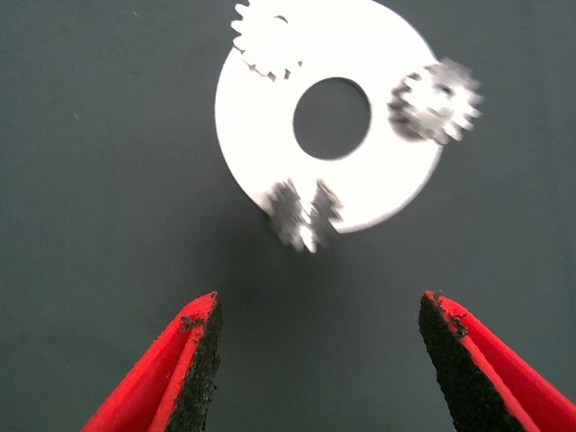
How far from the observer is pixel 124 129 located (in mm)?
201

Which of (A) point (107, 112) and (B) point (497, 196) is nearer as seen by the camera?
(A) point (107, 112)

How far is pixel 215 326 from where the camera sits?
88mm

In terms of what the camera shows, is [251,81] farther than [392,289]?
No

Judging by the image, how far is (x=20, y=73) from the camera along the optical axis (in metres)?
0.19

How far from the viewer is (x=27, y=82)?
0.20m

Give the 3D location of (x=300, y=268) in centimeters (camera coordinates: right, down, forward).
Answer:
(0.8, 3.0, 22.7)

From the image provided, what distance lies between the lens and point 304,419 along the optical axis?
257 mm

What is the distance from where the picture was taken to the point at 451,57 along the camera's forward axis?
0.658ft

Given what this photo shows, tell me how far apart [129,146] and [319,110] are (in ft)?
0.37

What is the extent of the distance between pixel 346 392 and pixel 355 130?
18.5 cm

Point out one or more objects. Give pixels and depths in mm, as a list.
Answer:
- shiny round disc (270, 145): 203 mm

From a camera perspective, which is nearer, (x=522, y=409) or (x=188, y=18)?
(x=522, y=409)

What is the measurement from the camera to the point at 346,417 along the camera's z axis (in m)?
0.26

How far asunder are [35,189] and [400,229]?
0.23m

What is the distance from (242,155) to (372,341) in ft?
0.51

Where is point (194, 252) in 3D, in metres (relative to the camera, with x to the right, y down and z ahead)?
(-0.059, 0.019, 0.220)

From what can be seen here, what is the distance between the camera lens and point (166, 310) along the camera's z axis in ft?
0.75
